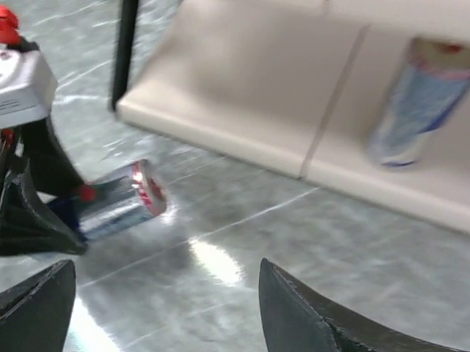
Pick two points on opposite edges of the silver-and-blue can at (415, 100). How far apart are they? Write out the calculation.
Physical size ≈ 4.7 cm
Edges: (392, 90), (450, 115)
Size in pixels = sqrt((450 - 392)^2 + (115 - 90)^2) = 63 px
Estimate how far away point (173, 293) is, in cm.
39.8
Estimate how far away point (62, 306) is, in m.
0.13
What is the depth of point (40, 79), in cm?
23.0
